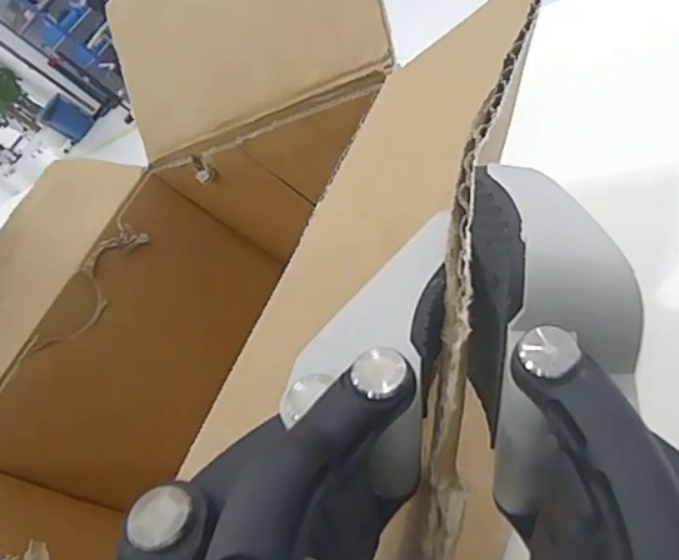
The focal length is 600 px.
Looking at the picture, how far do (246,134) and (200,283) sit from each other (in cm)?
18.4

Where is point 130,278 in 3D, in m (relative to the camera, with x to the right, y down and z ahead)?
(-0.153, -0.001, 0.481)

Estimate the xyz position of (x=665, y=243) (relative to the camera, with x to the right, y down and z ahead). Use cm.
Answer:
(16.3, -1.6, 28.3)

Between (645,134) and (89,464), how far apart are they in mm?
433

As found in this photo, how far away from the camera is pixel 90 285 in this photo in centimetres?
46.9

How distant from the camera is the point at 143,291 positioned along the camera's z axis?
19.15 inches

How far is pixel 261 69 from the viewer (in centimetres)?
31.9

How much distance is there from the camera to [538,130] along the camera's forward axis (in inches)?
16.09

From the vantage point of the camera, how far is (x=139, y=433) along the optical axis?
0.487m

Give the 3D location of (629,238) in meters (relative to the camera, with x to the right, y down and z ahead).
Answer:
(0.152, -0.020, 0.303)

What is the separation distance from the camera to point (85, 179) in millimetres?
515

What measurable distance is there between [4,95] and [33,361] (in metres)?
7.063

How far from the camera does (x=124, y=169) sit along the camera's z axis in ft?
1.626

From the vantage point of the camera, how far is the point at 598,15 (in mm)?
425

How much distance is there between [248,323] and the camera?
0.531 metres

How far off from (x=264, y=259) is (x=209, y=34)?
0.223 metres
